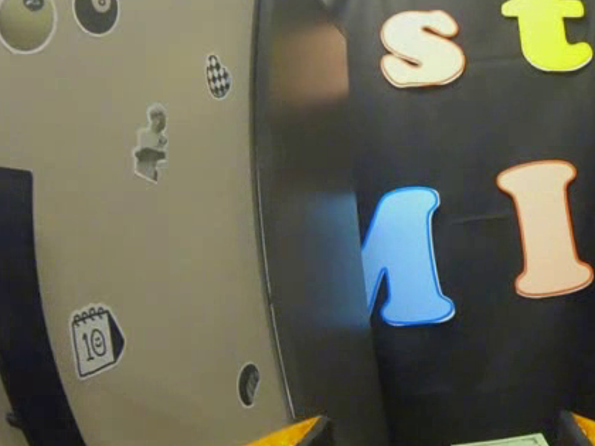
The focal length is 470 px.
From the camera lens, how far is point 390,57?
942 mm

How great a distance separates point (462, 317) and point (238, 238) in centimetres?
57.3

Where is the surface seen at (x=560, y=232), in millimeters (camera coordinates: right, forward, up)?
(502, 760, -20)

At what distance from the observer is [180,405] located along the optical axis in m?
0.30

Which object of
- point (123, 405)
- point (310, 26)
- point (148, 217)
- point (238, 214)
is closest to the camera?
point (123, 405)

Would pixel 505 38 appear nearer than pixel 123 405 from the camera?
No

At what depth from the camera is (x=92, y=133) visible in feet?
0.87

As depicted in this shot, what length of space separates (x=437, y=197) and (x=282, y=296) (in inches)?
20.41

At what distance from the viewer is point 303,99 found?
0.56m

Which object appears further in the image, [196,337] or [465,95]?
[465,95]

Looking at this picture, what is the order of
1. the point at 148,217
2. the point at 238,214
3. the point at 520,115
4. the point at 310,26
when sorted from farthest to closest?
the point at 520,115 > the point at 310,26 > the point at 238,214 > the point at 148,217

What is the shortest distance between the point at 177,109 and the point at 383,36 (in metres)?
0.78

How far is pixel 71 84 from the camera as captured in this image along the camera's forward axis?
244mm

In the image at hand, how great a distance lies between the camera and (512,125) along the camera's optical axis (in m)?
0.82

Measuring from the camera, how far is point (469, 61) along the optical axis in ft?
2.88

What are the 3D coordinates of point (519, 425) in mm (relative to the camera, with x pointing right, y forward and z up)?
(421, 747, -476)

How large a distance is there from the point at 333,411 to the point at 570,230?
1.952ft

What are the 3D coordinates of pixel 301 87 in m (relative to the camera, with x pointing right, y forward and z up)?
(-0.003, 0.542, 0.190)

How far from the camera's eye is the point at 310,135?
57.1 centimetres

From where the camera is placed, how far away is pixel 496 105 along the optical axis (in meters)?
0.84

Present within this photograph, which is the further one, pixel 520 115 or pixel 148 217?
pixel 520 115

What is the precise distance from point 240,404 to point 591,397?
735mm

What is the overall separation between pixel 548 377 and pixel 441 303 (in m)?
0.28
